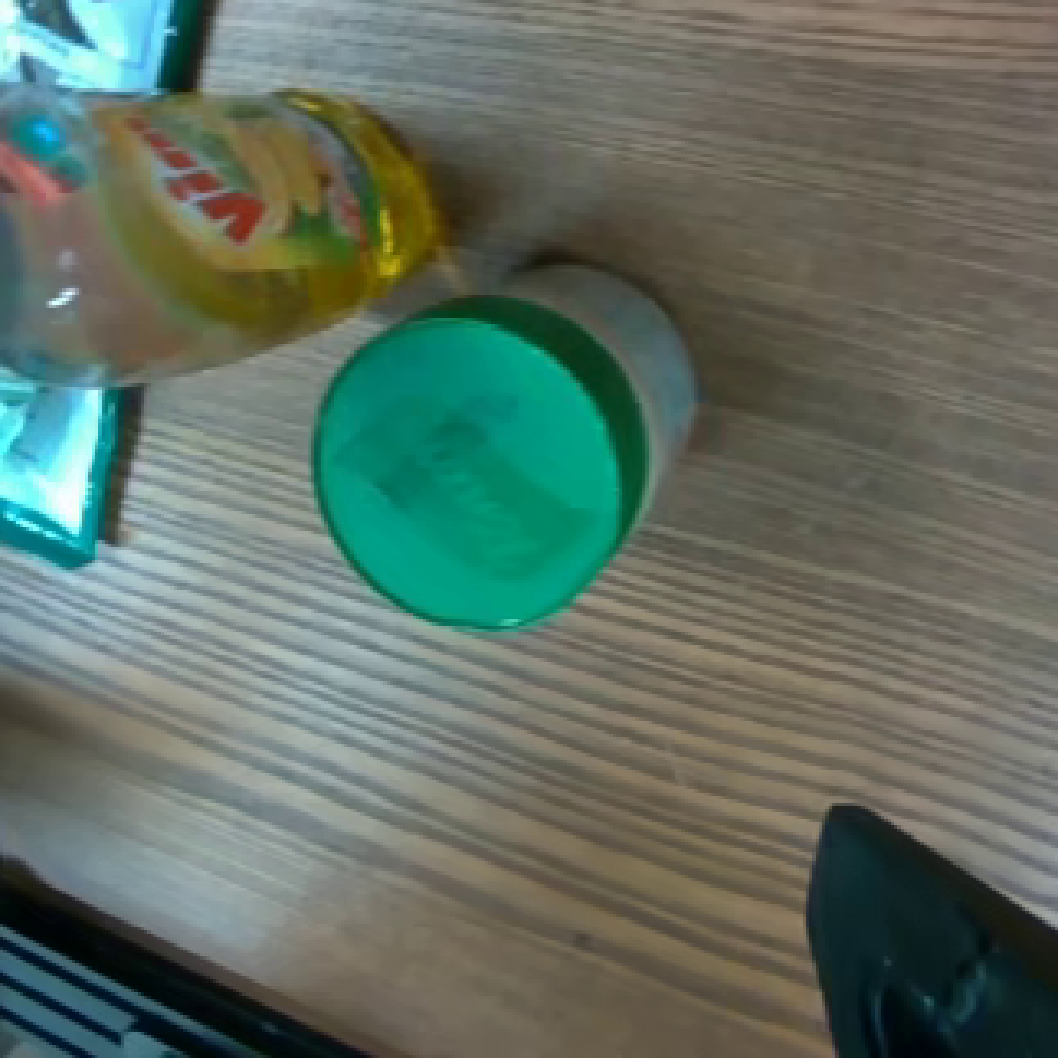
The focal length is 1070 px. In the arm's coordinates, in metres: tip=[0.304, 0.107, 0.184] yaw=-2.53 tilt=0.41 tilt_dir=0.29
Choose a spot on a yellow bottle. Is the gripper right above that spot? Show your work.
Yellow bottle: at (109, 240)
Spot straight below the gripper: (653, 472)
Error right in the image: about -0.086 m
Error up in the image: about 0.044 m
Image right, in the arm's axes = (cos(yaw), sin(yaw)) = (cos(-2.53), sin(-2.53)) = (-0.819, -0.574)
Image up, in the arm's axes = (-sin(yaw), cos(yaw)) = (0.574, -0.819)
Move = error right * image right + error up * image up = -0.086 * (-0.819, -0.574) + 0.044 * (0.574, -0.819) = (0.096, 0.013) m
New position = tip + move = (0.304, 0.107) + (0.096, 0.013) = (0.400, 0.120) m
Distance to move = sqrt(0.096^2 + 0.013^2) = 0.097 m
Lined up (within 0.02 m)? 0.097 >= 0.02, so no
